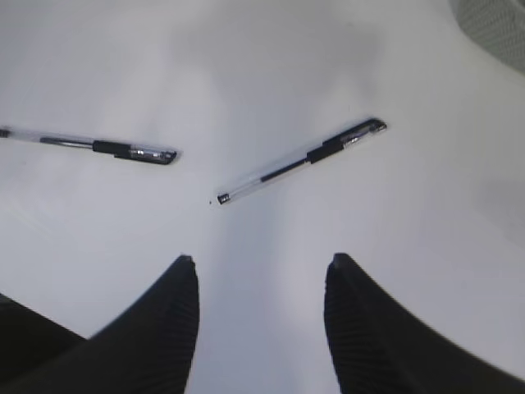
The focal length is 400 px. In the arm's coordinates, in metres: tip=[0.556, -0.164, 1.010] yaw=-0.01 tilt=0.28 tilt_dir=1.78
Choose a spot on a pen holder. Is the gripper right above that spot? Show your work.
Pen holder: pixel (493, 22)
Where the gripper would land: (271, 173)
Gap right in the image ~ 0.151 m
Gap up in the image ~ 0.110 m
Image right, in the arm's axes = (cos(yaw), sin(yaw)) = (cos(-0.01), sin(-0.01)) = (1.000, -0.010)
Image up, in the arm's axes = (-sin(yaw), cos(yaw)) = (0.010, 1.000)
Move = gap right * image right + gap up * image up = 0.151 * (1.000, -0.010) + 0.110 * (0.010, 1.000) = (0.152, 0.108) m
Target = tip + move = (0.556, -0.164) + (0.152, 0.108) = (0.708, -0.056) m
Length of the move = sqrt(0.152**2 + 0.108**2) = 0.186 m
Lined up (within 0.02 m)? 0.186 >= 0.02, so no
